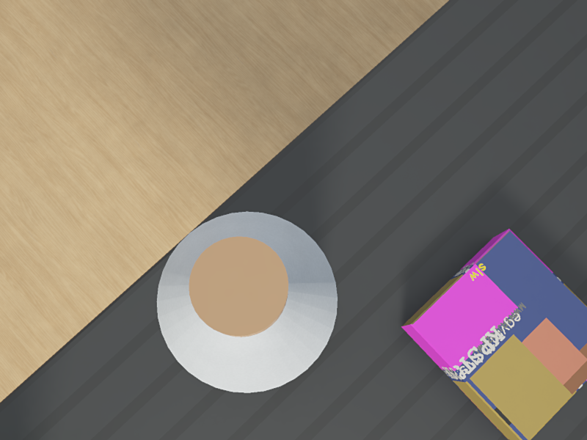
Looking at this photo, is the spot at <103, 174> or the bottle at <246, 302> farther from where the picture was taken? My answer is the spot at <103, 174>.
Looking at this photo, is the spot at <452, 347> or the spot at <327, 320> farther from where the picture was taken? My answer is the spot at <452, 347>.
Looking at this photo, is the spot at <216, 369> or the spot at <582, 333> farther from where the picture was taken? My answer is the spot at <582, 333>.
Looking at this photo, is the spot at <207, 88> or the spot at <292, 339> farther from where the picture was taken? My answer is the spot at <207, 88>.
